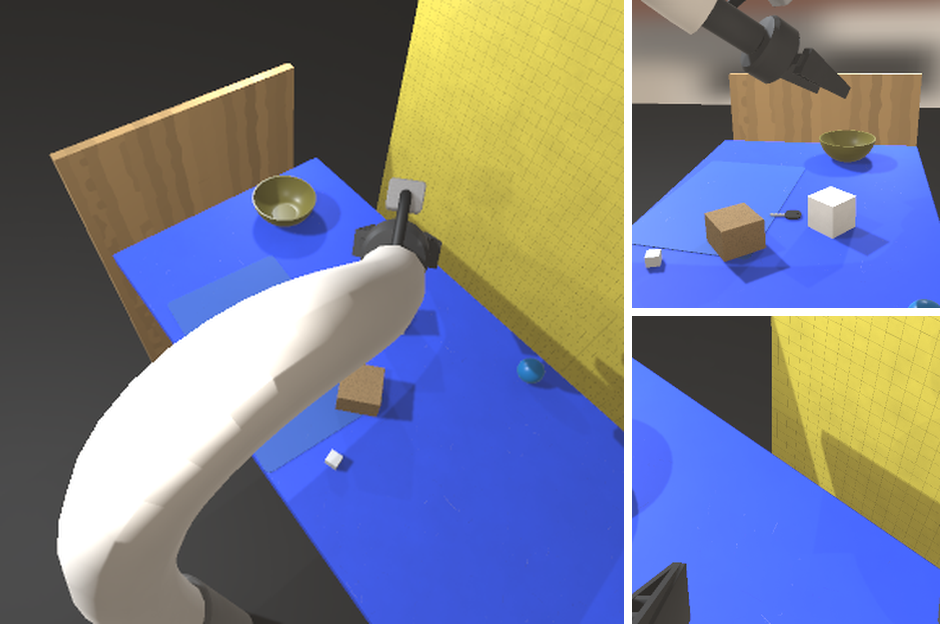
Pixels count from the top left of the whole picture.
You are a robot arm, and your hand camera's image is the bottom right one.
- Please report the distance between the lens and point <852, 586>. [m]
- about 0.378 m
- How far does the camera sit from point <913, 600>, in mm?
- about 371 mm
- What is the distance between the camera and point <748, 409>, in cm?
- about 173.0 cm
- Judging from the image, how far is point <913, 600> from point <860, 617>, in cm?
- about 4.3 cm
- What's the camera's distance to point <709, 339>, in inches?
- about 77.8 in
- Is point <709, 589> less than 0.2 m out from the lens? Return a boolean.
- false
